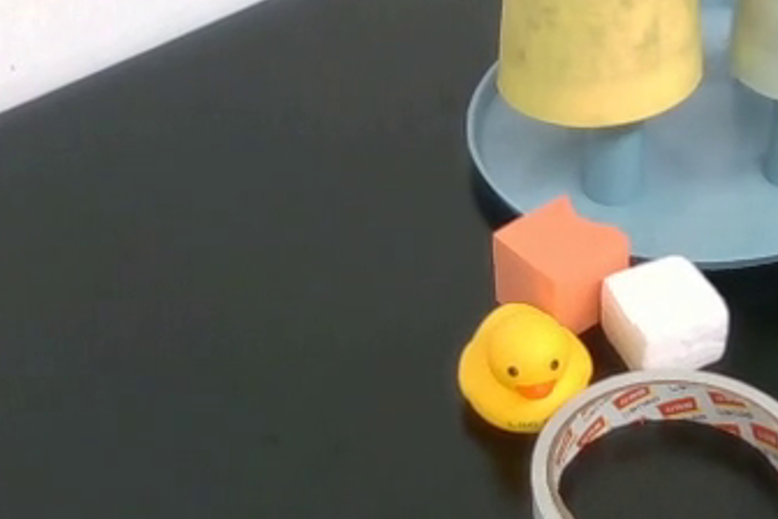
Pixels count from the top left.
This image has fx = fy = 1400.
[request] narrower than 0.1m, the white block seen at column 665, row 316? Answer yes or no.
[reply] yes
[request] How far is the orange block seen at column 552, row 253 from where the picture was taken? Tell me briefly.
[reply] Roughly 0.523m from the viewpoint.
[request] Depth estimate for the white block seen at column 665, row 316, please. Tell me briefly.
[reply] It's 0.505m away.
